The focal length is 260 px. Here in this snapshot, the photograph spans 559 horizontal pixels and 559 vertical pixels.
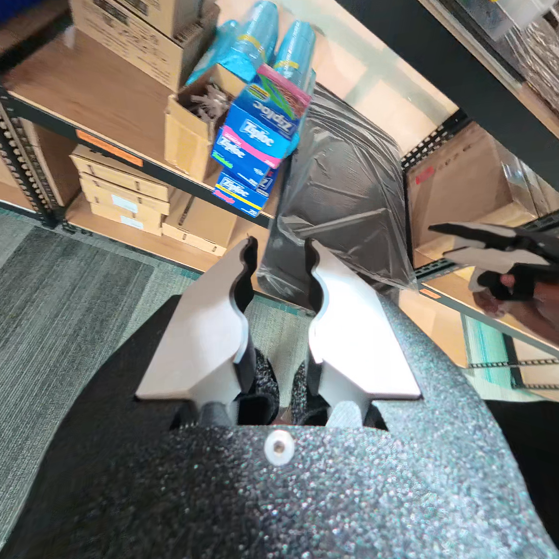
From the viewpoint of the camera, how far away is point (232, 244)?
4.173 feet

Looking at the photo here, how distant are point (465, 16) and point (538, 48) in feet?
0.690

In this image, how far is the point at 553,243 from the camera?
297 mm

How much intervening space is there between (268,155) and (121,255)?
2.985 ft

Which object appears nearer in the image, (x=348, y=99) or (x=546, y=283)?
(x=546, y=283)

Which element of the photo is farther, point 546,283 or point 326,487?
point 546,283

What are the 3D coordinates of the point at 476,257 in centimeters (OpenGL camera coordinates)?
(21.7, 2.5, -27.8)

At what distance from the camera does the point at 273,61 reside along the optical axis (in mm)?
732

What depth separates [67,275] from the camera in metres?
1.024

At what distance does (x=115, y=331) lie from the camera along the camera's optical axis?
3.399 ft

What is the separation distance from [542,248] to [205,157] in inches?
24.59

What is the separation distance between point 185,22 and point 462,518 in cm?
98.9

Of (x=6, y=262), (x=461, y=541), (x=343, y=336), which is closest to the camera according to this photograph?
(x=461, y=541)

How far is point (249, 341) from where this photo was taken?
0.271 ft

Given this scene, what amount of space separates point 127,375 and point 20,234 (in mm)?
1352

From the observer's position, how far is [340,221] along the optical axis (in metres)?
0.814

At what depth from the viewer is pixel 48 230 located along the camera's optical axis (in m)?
1.040

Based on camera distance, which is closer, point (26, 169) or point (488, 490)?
point (488, 490)

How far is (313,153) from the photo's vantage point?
875 millimetres

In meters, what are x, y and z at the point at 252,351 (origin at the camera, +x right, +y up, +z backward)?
(-0.009, -0.024, -0.087)

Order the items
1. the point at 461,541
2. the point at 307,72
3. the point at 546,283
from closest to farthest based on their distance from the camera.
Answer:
the point at 461,541 < the point at 546,283 < the point at 307,72

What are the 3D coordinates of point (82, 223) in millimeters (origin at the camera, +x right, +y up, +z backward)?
(-779, 225, -1013)

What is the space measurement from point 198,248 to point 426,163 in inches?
42.14
